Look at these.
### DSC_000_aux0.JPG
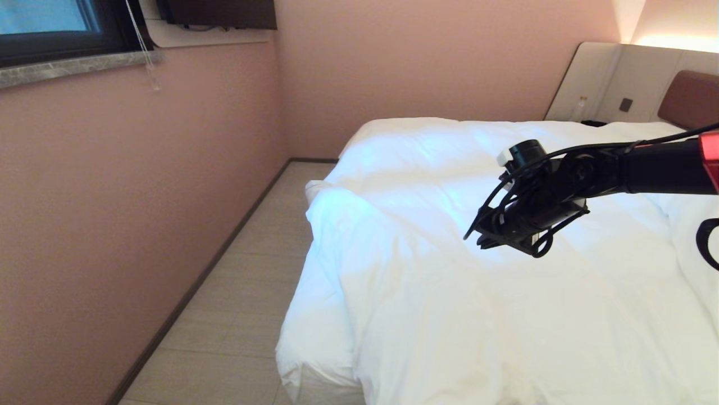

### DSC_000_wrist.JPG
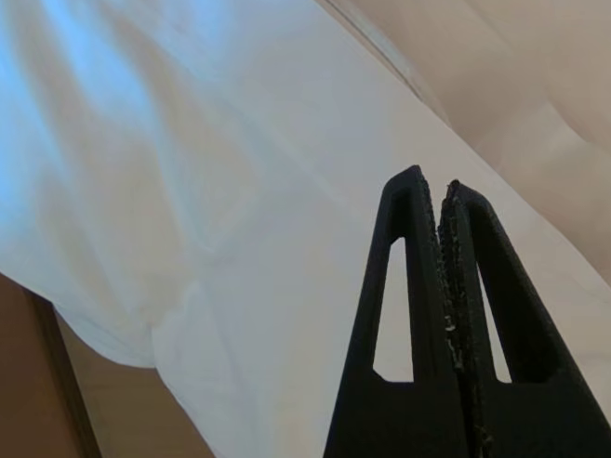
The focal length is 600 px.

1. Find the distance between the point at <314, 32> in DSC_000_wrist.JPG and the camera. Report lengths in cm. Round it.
about 24 centimetres
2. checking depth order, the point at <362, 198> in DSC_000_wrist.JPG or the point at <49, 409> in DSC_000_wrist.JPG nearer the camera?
the point at <362, 198> in DSC_000_wrist.JPG
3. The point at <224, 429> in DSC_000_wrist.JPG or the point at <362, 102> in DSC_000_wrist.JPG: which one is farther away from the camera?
the point at <224, 429> in DSC_000_wrist.JPG
